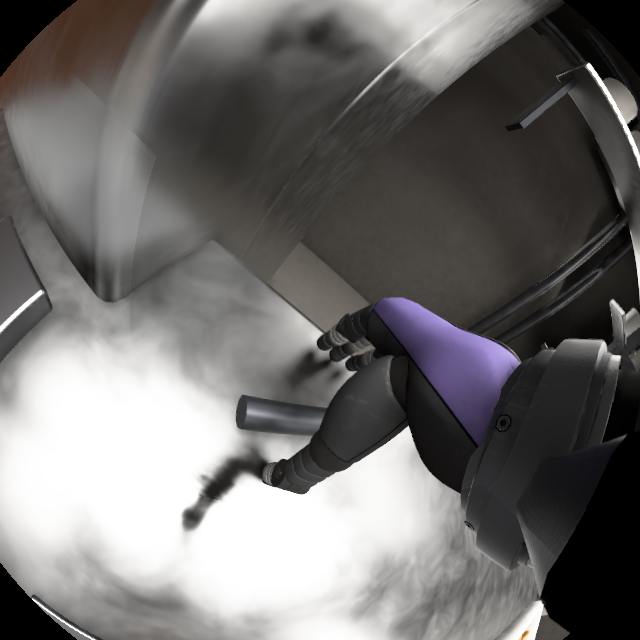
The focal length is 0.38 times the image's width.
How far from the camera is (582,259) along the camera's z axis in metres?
0.964

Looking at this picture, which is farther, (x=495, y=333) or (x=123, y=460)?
(x=495, y=333)

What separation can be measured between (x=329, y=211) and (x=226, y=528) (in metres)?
1.857

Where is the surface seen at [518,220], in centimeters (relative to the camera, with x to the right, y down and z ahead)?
(142.0, -71.2, 121.6)

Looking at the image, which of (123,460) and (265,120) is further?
(265,120)

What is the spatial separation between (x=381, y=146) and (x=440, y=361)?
3.492ft

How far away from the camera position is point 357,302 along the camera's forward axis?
1.963 m

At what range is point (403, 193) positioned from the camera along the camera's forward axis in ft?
4.729

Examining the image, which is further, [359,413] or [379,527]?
[379,527]

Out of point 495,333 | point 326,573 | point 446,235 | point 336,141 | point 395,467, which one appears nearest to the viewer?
point 326,573

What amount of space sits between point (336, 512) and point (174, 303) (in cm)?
19.0

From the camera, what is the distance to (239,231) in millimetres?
251

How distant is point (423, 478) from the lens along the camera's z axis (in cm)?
20.4

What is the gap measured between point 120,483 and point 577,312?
278.7 cm

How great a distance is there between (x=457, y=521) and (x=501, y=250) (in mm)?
1852

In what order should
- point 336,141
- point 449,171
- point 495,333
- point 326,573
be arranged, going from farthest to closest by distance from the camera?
point 495,333 → point 449,171 → point 336,141 → point 326,573

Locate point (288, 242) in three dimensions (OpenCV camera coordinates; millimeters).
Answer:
(-126, -309, 927)

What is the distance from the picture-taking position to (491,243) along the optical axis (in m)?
1.402

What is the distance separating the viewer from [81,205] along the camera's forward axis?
0.218 feet

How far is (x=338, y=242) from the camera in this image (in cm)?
182.7

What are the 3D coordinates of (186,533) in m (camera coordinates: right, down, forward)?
(-0.072, 0.114, 0.079)

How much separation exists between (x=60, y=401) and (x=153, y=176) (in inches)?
5.02

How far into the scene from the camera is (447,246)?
1552 millimetres
